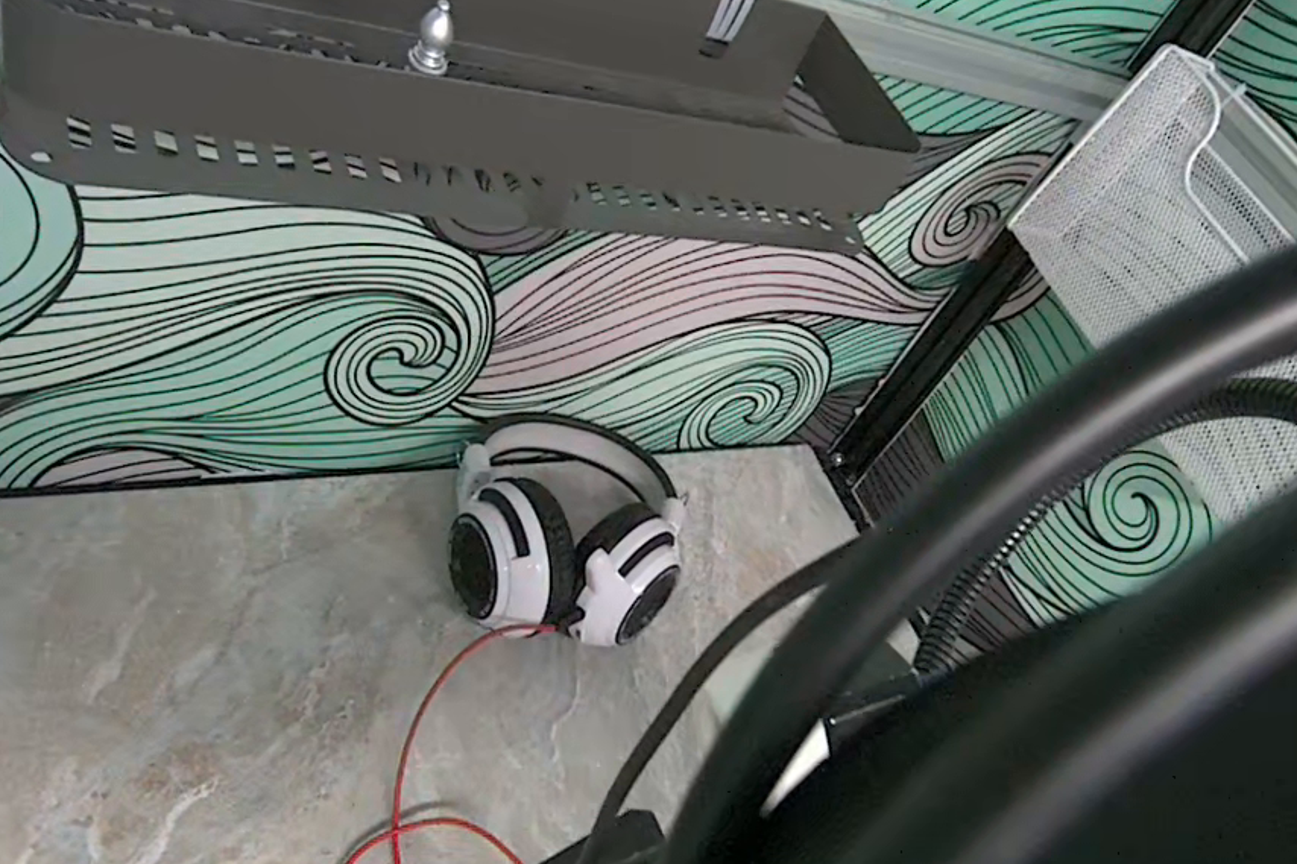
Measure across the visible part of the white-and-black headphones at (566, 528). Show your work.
Real span ≈ 15.0 cm
Edge pixels: (458, 509), (677, 549)
Span in pixels = √((677 - 458)² + (549 - 509)²) = 223 px
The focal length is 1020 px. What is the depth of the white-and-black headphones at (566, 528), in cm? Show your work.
Distance = focal length · real span / span in pixels = 1020 · 15.0 / 223 = 68.6 cm
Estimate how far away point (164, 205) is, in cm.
56.2
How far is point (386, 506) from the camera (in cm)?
74.0
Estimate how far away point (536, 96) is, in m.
0.397
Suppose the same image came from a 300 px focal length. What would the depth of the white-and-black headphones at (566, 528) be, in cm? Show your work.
Distance = focal length · real span / span in pixels = 300 · 15.0 / 223 = 20.2 cm
